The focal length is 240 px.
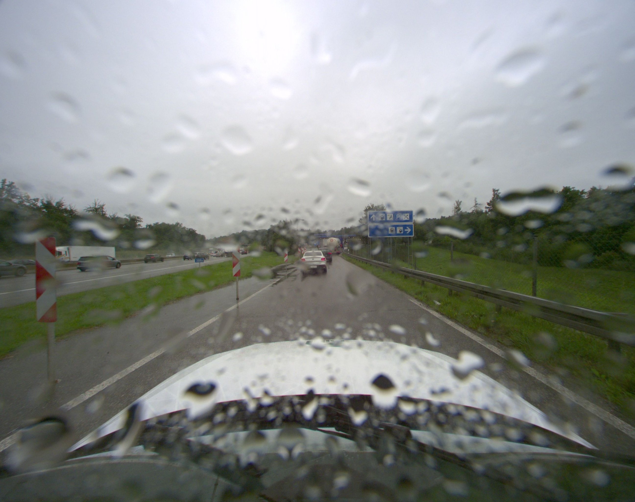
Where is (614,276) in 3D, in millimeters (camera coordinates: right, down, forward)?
(40612, 3705, 33030)

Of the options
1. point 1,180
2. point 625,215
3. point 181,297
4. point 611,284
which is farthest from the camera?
point 625,215

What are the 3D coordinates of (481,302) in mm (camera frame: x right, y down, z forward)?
(4055, 1327, 6056)

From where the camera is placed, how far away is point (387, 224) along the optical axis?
76.8ft

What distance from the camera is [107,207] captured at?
3.19 metres

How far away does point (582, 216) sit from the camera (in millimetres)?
64079

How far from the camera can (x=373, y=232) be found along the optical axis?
77.0ft

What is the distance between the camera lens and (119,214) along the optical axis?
3220 millimetres

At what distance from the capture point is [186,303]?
7403mm

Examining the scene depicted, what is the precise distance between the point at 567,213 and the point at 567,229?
4.14m

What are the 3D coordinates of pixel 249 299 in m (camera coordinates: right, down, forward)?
(-2.37, 1.60, 7.79)

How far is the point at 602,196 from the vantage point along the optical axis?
6243 centimetres

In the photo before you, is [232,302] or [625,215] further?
[625,215]

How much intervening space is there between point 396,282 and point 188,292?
27.8 ft

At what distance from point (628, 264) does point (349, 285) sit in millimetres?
47573

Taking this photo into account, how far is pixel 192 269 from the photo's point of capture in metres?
17.8

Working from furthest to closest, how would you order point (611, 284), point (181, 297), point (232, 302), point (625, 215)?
point (625, 215)
point (611, 284)
point (181, 297)
point (232, 302)

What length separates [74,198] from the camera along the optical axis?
9.70 feet

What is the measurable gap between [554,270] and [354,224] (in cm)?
4208

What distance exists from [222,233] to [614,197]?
302 feet

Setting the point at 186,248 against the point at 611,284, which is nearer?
the point at 186,248

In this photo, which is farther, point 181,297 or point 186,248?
point 186,248

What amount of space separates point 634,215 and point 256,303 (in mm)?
81316
